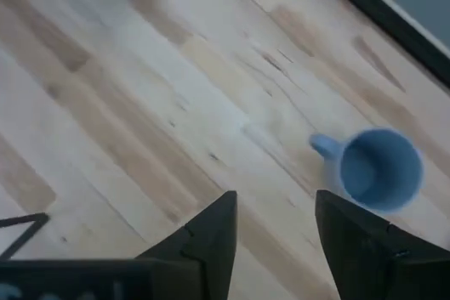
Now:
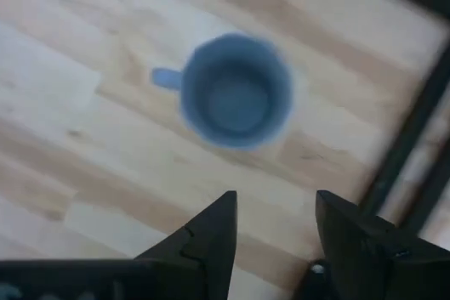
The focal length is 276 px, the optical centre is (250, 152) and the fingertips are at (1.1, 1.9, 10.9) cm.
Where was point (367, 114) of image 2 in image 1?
[449, 211]
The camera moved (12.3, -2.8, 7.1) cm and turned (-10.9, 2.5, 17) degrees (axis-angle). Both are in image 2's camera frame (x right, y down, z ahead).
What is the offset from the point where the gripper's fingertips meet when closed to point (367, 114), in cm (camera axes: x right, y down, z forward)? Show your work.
Same point in image 1: (449, 211)
Lens distortion: small
With the camera's turn undone = (449, 211) rotated by (10.9, -2.5, -17) degrees = (432, 101)
Shift in x = 432 - 367 = 65 px
Pixels from centre = 432 - 250 = 182 px
Depth = (focal length × move right - pixels from centre × move ahead) / shift = (276 × 12.3 - 182 × 7.1) / 65 = (3394.8 - 1292.2) / 65 = 2102.6 / 65 = 32.3 cm
Right of the camera = (x - centre x) × depth / focal length = (367 - 250) × 32.3 / 276 = 13.7 cm
Down from the camera = (y - centre y) × depth / focal length = (114 - 152) × 32.3 / 276 = -4.4 cm
From the fingertips = (right, down, depth) - fingertips = (13.7, -4.4, 32.3) - (1.1, 1.9, 10.9) = (12.6, -6.3, 21.4) cm
Would closing now pinch that exact spot? no
